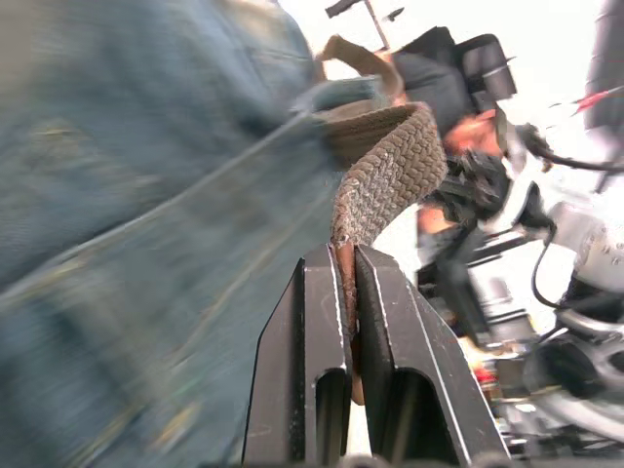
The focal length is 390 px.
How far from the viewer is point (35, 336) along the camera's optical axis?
8.9 cm

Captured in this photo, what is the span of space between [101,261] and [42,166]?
3.1 centimetres

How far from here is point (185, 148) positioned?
159mm

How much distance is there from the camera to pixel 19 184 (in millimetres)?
100

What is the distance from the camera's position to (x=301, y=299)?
0.071 metres

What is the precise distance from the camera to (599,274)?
327 millimetres

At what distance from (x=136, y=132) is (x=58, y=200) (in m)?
0.043

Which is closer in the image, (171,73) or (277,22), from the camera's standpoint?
(171,73)

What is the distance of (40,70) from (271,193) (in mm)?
106

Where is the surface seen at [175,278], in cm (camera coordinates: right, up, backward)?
(-4.6, -1.6, -13.0)

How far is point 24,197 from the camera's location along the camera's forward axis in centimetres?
10.0

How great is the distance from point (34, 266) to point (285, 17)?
0.342m

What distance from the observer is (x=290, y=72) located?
1.014 feet

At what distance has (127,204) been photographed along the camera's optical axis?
125 mm

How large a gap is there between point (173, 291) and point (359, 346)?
7.8 centimetres

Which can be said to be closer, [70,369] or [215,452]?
[70,369]

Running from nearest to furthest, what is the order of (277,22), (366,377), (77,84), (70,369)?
(366,377)
(70,369)
(77,84)
(277,22)

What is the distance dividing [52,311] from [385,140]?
10.4cm

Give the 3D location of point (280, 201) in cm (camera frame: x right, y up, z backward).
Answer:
(-1.6, 1.6, -20.1)

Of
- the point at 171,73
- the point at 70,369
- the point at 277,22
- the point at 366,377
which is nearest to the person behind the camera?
the point at 366,377

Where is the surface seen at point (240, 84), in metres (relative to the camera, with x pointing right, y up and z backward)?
(-0.040, 0.084, -0.218)

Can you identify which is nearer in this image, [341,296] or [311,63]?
[341,296]

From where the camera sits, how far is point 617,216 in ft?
1.056
